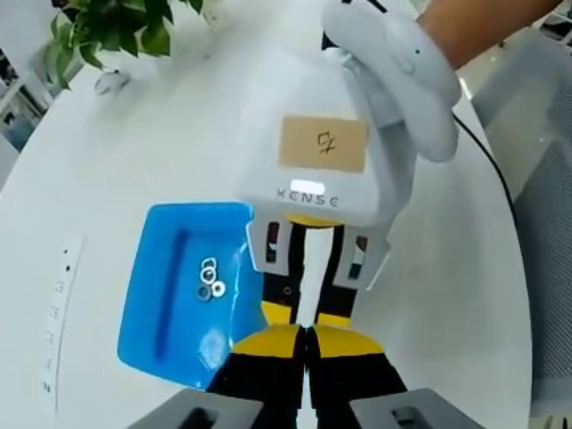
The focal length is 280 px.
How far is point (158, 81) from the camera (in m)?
0.514
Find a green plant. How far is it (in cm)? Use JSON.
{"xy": [122, 4], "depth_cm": 30.8}
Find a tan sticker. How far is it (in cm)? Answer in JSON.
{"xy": [315, 143], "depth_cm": 8.3}
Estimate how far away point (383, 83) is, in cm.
7.9
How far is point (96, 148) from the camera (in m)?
0.432
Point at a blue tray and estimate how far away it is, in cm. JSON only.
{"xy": [175, 337], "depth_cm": 24.0}
